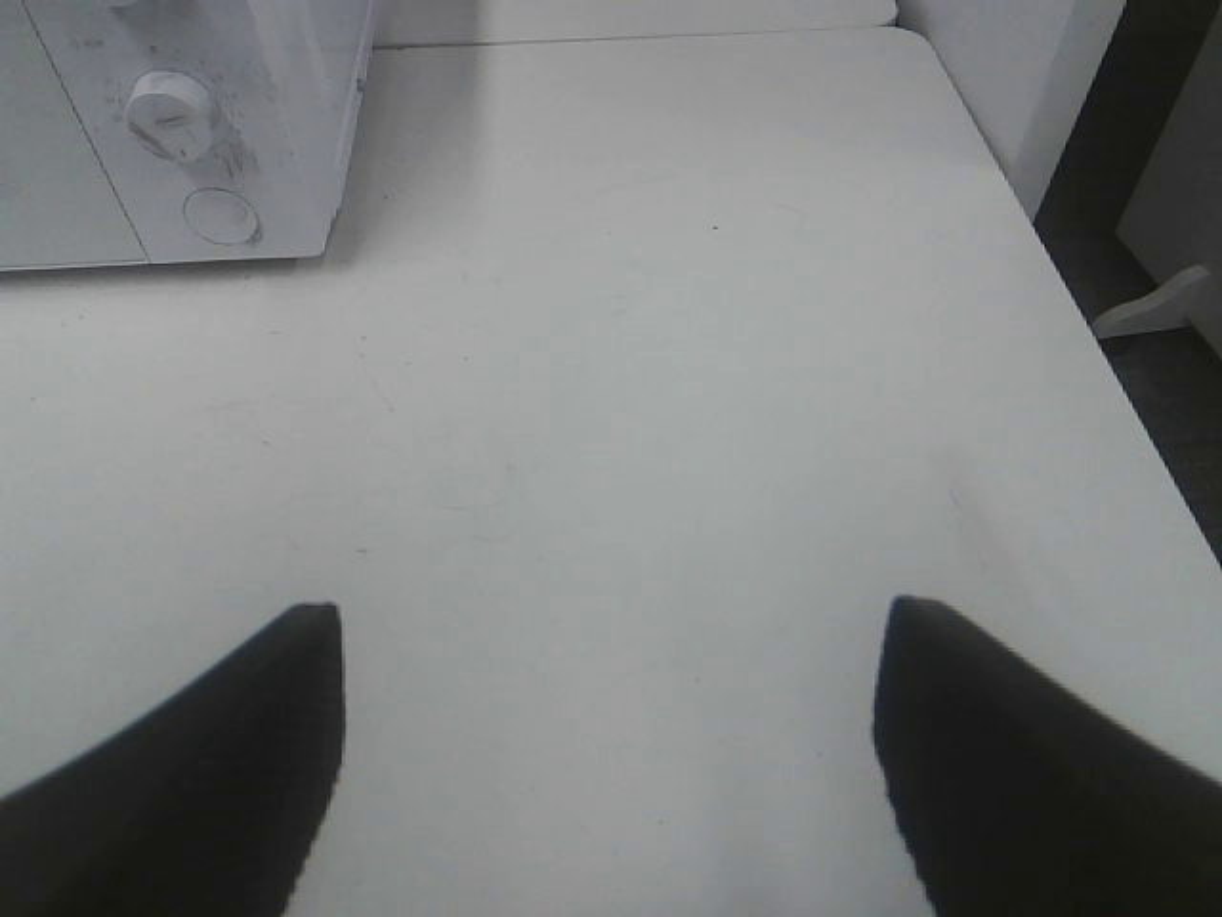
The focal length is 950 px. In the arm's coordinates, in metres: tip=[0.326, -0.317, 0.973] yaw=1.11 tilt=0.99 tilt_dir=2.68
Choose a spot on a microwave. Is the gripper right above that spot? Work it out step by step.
Microwave: at (176, 128)
Going straight down, the gripper lands: below the image
Error right in the image ≈ -0.189 m
Error up in the image ≈ 0.317 m
Image right, in the arm's axes = (cos(yaw), sin(yaw)) = (cos(1.11), sin(1.11)) = (0.445, 0.896)
Image up, in the arm's axes = (-sin(yaw), cos(yaw)) = (-0.896, 0.445)
Move = error right × image right + error up × image up = -0.189 × (0.445, 0.896) + 0.317 × (-0.896, 0.445) = (-0.368, -0.028) m
New position = tip + move = (0.326, -0.317) + (-0.368, -0.028) = (-0.042, -0.345) m
Distance to move = √((-0.368)² + (-0.028)²) = 0.369 m
Lined up (within 0.02 m)? 0.369 ≥ 0.02, so no
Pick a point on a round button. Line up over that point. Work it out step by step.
Round button: at (218, 214)
Going straight down, the gripper lands: below the image
Error right in the image ≈ -0.192 m
Error up in the image ≈ 0.329 m
Image right, in the arm's axes = (cos(yaw), sin(yaw)) = (cos(1.11), sin(1.11)) = (0.445, 0.896)
Image up, in the arm's axes = (-sin(yaw), cos(yaw)) = (-0.896, 0.445)
Move = error right × image right + error up × image up = -0.192 × (0.445, 0.896) + 0.329 × (-0.896, 0.445) = (-0.380, -0.026) m
New position = tip + move = (0.326, -0.317) + (-0.380, -0.026) = (-0.054, -0.343) m
Distance to move = √((-0.380)² + (-0.026)²) = 0.381 m
Lined up to begin with (within 0.02 m)? 0.381 ≥ 0.02, so no
